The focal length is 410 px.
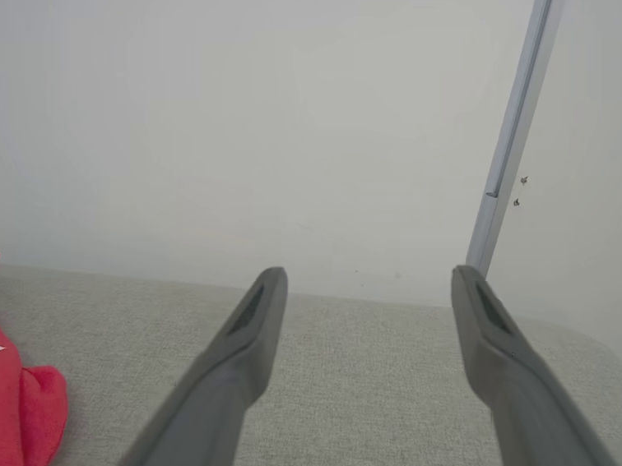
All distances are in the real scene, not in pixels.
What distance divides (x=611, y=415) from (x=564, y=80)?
0.461 metres

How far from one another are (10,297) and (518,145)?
0.650 meters

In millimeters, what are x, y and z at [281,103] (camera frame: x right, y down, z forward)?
(-39, -176, 550)

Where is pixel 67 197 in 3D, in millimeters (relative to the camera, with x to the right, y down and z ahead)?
(-341, -51, 609)

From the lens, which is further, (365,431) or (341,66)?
(341,66)

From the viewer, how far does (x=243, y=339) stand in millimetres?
90

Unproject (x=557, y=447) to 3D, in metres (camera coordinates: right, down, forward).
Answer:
(0.037, 0.033, 0.059)

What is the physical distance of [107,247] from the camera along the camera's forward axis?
64.2cm

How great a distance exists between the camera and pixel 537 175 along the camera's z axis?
612 millimetres

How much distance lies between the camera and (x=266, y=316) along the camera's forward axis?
0.321 feet

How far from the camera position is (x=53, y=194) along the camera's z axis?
0.607 metres

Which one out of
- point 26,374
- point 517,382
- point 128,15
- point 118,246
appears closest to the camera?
point 517,382

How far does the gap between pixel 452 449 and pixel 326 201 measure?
1.269ft

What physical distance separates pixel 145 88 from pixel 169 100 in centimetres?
3.2

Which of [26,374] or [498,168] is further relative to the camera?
[498,168]

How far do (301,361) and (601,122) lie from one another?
1.901 ft

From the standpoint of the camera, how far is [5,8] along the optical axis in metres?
0.508

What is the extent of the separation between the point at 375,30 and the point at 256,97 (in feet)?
0.592

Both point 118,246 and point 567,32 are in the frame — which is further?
point 118,246

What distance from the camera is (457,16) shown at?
498 mm

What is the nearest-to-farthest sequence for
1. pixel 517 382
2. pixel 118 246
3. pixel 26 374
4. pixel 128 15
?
pixel 517 382, pixel 26 374, pixel 128 15, pixel 118 246

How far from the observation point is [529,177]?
613 mm

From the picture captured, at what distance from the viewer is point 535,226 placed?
0.649 m
